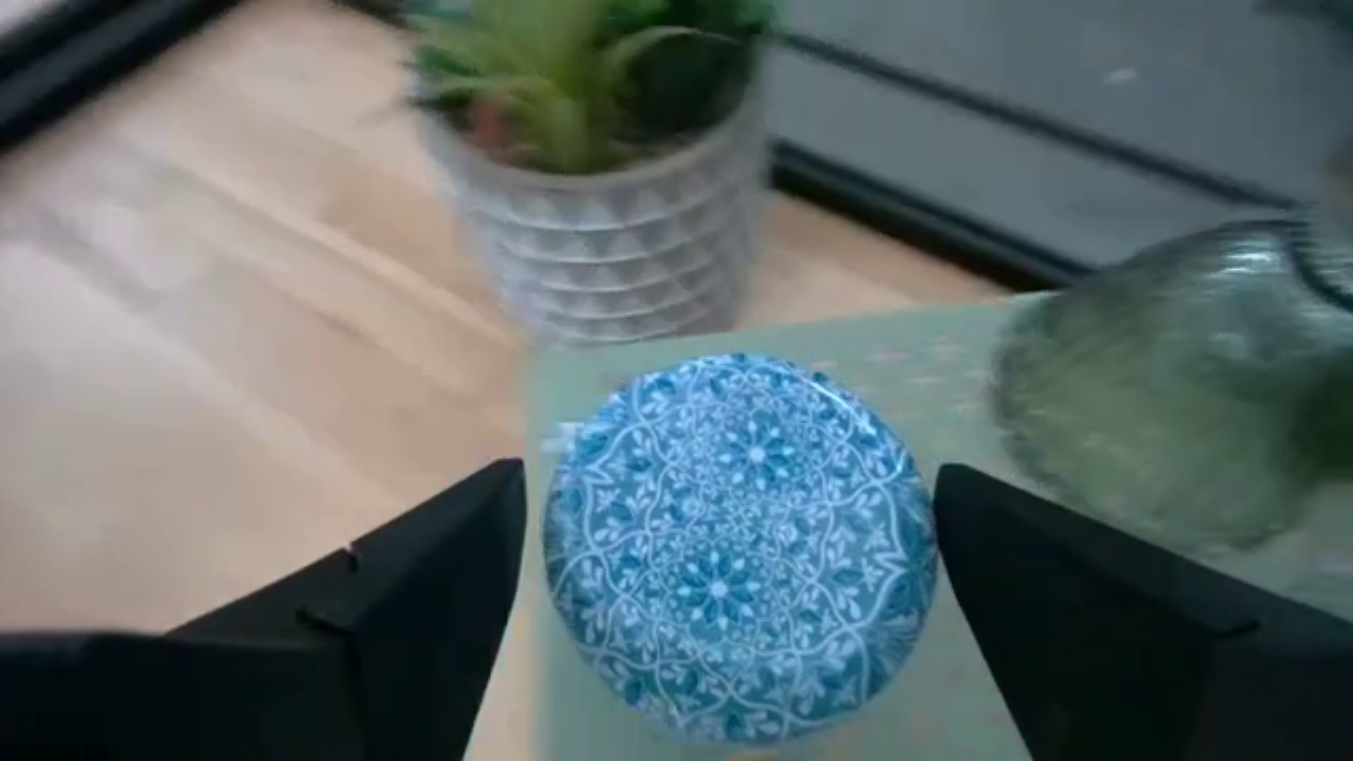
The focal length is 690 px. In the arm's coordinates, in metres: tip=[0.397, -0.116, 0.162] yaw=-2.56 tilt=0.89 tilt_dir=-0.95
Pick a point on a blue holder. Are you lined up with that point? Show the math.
Blue holder: pixel (738, 537)
Spot straight below the gripper: (740, 497)
Offset right in the image: about -0.001 m
Offset up in the image: about -0.010 m
Image right, in the arm's axes = (cos(yaw), sin(yaw)) = (cos(-2.56), sin(-2.56)) = (-0.836, -0.549)
Image up, in the arm's axes = (-sin(yaw), cos(yaw)) = (0.549, -0.836)
Move = offset right * image right + offset up * image up = -0.001 * (-0.836, -0.549) + (-0.010) * (0.549, -0.836) = (-0.005, 0.009) m
Goal = tip + move = (0.397, -0.116) + (-0.005, 0.009) = (0.392, -0.107) m
Length of the move = sqrt((-0.005)^2 + 0.009^2) = 0.010 m
Lined up (within 0.02 m)? 0.010 < 0.02, so yes
